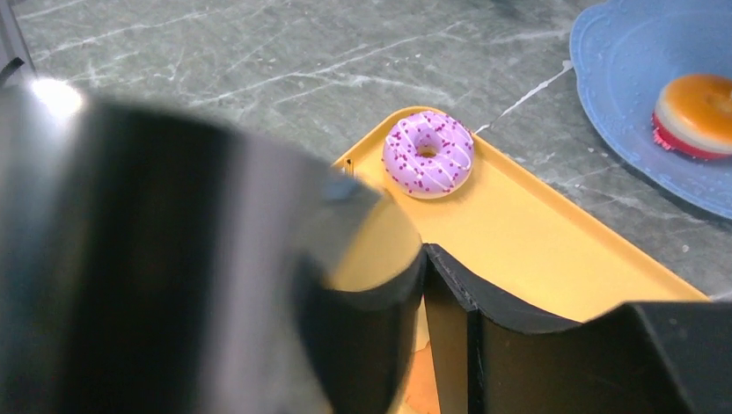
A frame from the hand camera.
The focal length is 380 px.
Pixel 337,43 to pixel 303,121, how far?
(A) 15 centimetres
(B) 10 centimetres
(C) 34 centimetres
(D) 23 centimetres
(B)
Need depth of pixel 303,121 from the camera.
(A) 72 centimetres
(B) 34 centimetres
(B)
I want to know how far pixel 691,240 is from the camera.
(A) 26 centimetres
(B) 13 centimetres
(A)
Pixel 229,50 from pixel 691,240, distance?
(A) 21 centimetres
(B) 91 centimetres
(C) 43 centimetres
(C)
